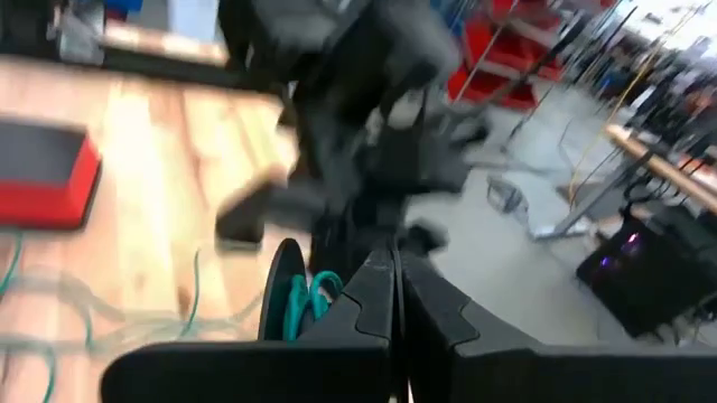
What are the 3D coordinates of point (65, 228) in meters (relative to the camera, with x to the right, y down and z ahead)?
(-0.279, 0.024, 0.339)

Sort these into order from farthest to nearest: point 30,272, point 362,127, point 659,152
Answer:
point 659,152
point 30,272
point 362,127

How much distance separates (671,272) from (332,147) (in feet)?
7.276

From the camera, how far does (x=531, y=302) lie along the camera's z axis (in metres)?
1.805

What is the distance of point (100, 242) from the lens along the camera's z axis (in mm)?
349

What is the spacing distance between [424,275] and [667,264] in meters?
2.291

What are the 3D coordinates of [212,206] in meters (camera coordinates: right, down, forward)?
(-0.179, 0.004, 0.436)

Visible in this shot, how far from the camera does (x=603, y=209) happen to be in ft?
8.213

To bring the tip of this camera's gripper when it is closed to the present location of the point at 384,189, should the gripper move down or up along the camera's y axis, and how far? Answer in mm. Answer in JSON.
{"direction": "up", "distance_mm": 27}

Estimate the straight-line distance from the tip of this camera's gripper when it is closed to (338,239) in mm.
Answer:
108

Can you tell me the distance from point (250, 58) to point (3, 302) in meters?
0.273

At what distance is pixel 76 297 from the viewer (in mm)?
306

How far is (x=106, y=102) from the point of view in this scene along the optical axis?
0.496 meters

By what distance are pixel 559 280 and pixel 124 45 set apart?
2.215m

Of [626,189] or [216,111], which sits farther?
[626,189]

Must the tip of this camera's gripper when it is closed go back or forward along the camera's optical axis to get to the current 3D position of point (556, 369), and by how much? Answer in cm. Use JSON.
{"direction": "back", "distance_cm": 7.4}

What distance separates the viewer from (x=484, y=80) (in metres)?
2.965

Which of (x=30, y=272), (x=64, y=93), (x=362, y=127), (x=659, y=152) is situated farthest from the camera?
(x=659, y=152)

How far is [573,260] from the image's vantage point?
2270mm

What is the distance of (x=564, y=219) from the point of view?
8.137 feet

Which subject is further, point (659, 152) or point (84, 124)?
point (659, 152)

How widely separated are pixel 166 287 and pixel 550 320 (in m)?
1.876

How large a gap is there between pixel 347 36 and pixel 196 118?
1.304 ft

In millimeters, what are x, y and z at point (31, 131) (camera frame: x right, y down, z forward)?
(-316, -70, 345)

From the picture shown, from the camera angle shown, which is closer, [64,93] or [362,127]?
[362,127]

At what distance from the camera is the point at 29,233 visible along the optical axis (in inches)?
12.92

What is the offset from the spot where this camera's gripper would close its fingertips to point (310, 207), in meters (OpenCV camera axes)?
(-0.037, -0.016, 0.088)
